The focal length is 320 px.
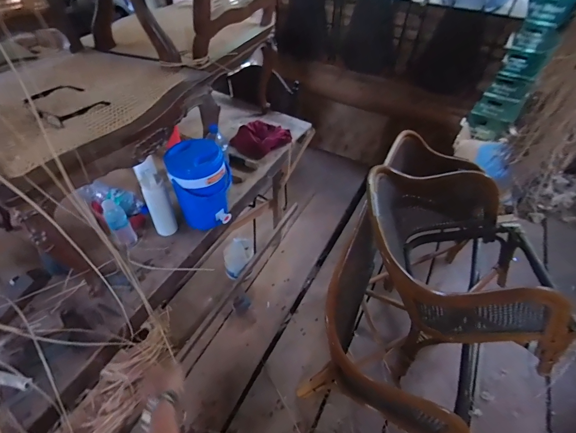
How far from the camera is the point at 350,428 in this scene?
1227 millimetres

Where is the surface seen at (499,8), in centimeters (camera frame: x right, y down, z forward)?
(104.3, -102.4, 156.8)

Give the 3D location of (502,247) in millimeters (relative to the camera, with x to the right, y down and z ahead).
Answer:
(845, 121, 1250)

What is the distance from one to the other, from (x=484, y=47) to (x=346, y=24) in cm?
78.7

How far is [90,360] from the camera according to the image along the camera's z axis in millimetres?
786

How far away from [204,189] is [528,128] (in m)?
1.43

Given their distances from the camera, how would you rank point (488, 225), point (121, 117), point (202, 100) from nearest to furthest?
point (121, 117), point (202, 100), point (488, 225)

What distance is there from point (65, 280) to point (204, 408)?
760 millimetres

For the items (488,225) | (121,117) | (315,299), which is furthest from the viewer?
(315,299)

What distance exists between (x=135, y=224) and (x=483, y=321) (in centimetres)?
111.4

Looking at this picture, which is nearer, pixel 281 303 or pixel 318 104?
pixel 281 303

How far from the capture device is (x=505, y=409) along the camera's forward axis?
4.356 feet

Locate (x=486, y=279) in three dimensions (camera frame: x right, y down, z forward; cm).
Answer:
(84.7, 26.9, 135.9)

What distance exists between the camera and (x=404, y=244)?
129.8cm

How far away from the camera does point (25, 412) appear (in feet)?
2.32

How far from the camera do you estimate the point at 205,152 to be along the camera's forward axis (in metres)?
0.93

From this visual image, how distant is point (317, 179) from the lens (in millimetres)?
2432

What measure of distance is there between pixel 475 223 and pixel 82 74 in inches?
56.55

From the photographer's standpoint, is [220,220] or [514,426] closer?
[220,220]

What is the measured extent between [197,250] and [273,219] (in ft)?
2.34

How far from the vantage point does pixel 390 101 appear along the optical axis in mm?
1891

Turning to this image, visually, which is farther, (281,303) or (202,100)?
(281,303)

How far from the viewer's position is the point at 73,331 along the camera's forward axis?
790mm
